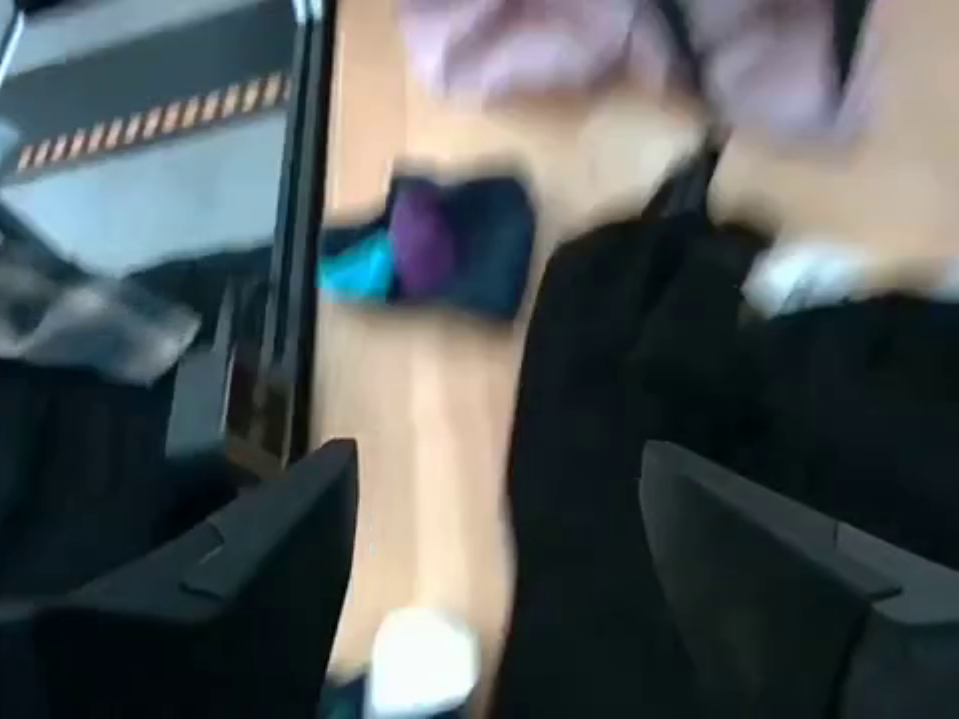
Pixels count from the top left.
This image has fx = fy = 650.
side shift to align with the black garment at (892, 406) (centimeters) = right: 11
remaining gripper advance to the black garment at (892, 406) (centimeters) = 7
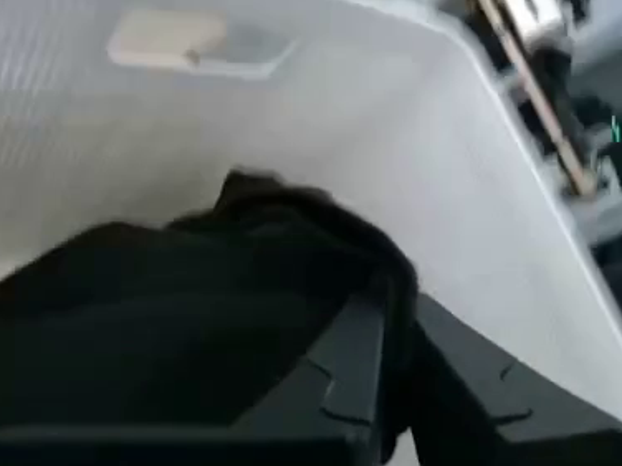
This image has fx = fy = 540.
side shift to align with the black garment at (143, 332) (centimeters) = left: 5
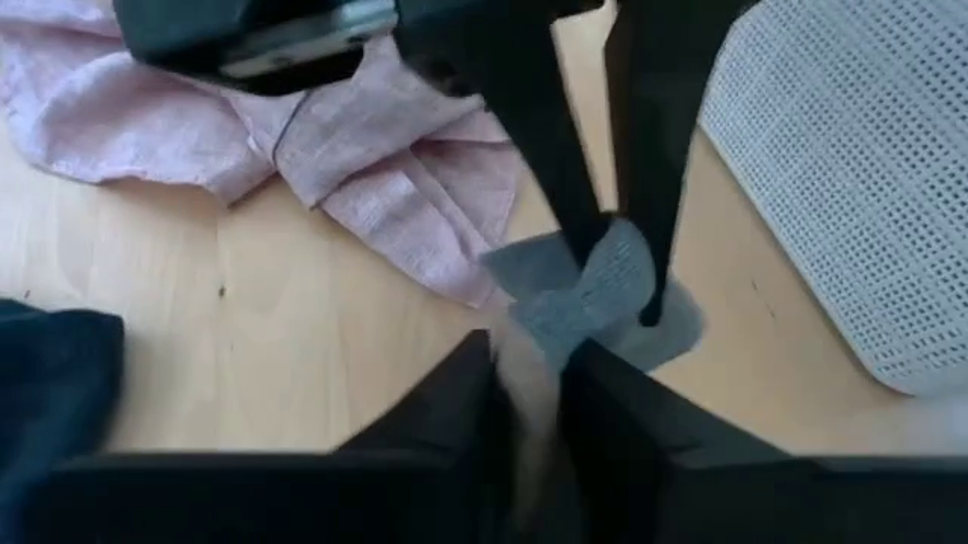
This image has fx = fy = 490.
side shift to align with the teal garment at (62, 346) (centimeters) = left: 15
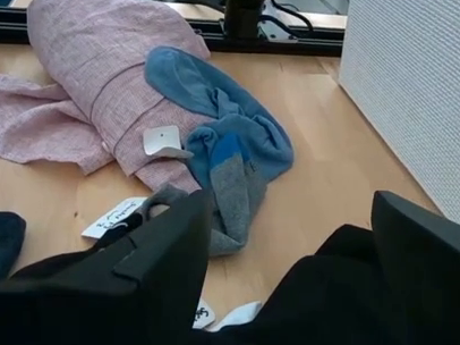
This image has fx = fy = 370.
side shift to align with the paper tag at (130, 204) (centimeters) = left: 12
